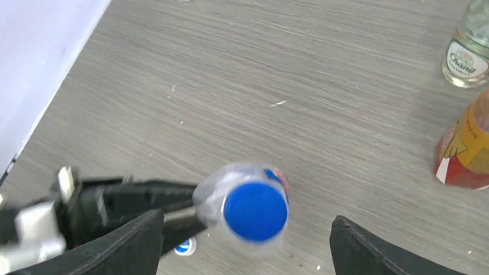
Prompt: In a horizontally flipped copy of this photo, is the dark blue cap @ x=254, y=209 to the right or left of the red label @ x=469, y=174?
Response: Right

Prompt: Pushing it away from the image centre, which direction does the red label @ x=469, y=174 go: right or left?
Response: Right

